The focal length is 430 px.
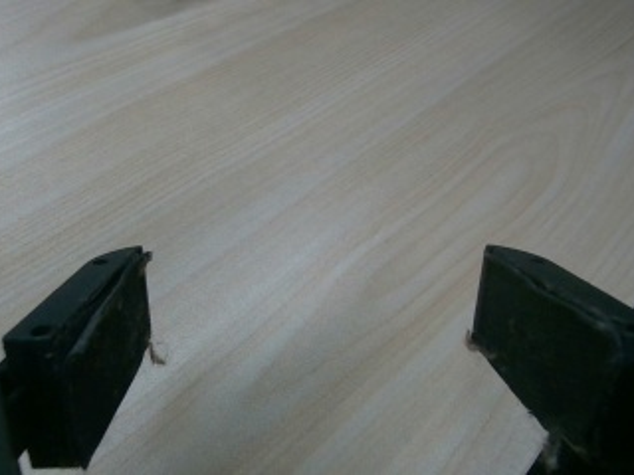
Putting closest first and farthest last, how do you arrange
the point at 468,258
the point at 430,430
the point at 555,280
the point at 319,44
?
the point at 555,280 → the point at 430,430 → the point at 468,258 → the point at 319,44

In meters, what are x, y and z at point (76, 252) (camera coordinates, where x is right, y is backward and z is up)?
(-0.081, -0.138, -0.005)

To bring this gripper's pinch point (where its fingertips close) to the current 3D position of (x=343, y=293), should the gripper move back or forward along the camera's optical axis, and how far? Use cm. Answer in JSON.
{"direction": "forward", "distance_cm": 3.5}

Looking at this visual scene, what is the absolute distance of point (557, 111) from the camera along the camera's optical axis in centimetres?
22.2

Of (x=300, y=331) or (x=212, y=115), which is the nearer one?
(x=300, y=331)

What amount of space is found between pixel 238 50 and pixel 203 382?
156 mm

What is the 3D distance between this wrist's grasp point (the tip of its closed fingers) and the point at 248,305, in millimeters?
37

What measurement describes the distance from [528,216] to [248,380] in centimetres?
13.0

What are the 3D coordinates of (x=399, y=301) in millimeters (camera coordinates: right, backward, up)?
(28, -151, -22)

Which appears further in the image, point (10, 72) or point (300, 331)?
point (10, 72)

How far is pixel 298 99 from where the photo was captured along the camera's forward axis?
19.4 cm

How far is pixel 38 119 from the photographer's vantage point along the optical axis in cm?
16.3

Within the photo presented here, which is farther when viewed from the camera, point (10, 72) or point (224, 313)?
point (10, 72)

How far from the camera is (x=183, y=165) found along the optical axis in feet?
0.54

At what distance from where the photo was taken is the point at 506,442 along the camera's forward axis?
0.13 metres

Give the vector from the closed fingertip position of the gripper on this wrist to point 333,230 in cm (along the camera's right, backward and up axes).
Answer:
(0.6, -4.8, 1.0)

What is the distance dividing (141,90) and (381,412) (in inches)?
6.28

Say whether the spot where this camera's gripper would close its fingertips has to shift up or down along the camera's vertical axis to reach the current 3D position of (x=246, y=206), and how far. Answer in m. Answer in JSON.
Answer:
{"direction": "up", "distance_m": 0.019}

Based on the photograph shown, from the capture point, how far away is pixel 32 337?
0.06 metres

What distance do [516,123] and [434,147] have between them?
4.8 cm

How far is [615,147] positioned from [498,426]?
0.15 meters

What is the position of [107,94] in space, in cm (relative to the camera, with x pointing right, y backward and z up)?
(-9.0, -17.7, 6.2)

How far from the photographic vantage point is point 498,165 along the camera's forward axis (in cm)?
19.5

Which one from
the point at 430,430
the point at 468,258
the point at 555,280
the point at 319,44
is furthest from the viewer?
the point at 319,44

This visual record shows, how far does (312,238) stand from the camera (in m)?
0.16

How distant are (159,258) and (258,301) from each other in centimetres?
3.7

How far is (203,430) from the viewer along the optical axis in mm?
119
